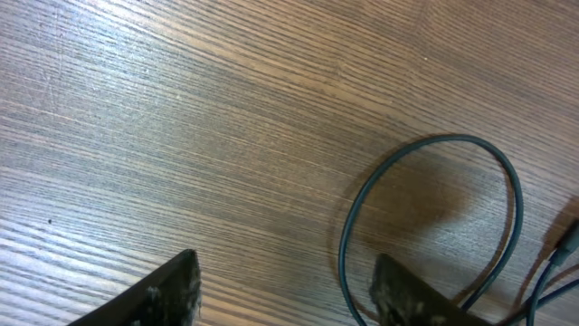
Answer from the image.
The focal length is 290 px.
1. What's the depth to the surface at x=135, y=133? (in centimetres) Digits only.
16.7
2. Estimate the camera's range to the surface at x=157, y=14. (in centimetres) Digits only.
15.9
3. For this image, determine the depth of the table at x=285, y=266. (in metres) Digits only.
0.188
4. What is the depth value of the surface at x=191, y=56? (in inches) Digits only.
6.5
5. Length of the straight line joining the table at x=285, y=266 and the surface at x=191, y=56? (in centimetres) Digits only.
13.9
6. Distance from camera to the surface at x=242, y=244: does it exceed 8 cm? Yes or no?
Yes
